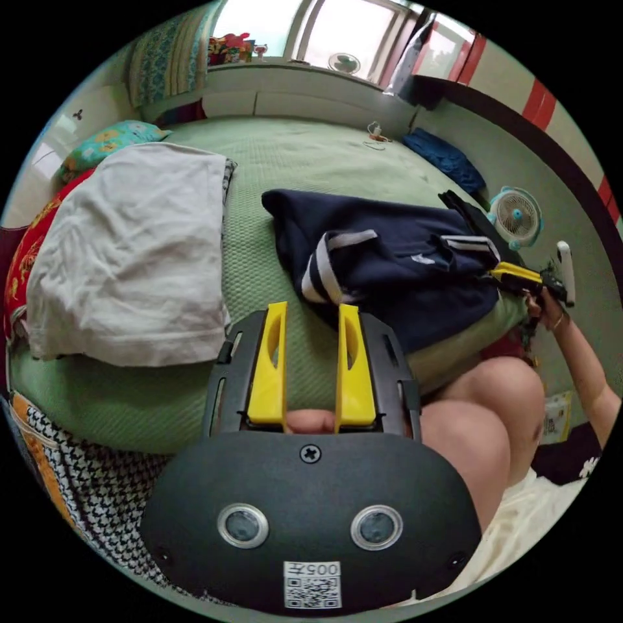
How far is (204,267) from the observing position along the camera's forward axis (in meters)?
0.170

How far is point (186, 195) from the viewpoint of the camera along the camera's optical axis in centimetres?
18.0

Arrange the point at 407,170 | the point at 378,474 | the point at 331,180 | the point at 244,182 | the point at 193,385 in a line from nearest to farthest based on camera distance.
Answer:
the point at 378,474 → the point at 193,385 → the point at 244,182 → the point at 331,180 → the point at 407,170

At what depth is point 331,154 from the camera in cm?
45.8

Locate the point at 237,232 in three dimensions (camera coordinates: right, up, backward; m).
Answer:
(-0.116, 0.125, -0.241)

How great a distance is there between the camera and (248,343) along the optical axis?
9.0cm

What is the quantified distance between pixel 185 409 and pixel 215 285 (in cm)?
13.9

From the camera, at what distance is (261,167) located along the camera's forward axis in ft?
1.089

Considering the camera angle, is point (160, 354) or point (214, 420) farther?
point (160, 354)

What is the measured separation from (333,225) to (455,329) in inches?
10.19

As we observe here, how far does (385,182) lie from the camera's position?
42.2 cm

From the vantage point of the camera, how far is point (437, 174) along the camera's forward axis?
0.714 m

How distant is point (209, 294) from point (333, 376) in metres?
0.162

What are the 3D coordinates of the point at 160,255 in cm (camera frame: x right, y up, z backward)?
(-16.4, 6.4, -14.5)

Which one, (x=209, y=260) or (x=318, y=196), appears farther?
(x=318, y=196)

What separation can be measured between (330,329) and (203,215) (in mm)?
218

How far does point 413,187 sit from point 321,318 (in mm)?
581

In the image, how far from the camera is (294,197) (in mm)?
224

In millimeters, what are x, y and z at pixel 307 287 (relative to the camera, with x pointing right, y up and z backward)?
(-8, 30, -194)

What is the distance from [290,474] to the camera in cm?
4.2

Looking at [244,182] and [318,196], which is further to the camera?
[244,182]

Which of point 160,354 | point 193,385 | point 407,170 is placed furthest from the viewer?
point 407,170

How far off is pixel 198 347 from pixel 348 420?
157mm
